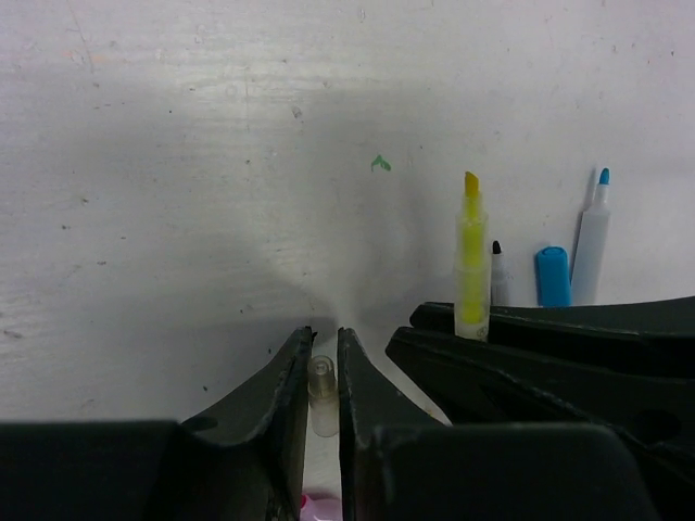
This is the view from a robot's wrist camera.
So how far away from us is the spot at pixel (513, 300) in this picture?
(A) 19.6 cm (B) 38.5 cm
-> A
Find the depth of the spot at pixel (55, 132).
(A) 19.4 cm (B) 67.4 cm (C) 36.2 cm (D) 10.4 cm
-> D
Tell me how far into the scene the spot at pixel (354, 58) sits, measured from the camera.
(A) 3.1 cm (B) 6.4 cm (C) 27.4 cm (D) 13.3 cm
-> D
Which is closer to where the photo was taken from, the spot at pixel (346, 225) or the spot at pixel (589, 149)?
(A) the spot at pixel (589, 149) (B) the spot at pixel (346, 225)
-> B
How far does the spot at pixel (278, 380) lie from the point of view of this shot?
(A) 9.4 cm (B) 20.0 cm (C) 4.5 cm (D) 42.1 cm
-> A
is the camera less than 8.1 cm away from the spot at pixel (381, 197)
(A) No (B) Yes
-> A
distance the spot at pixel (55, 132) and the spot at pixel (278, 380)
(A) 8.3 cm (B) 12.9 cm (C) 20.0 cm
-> A
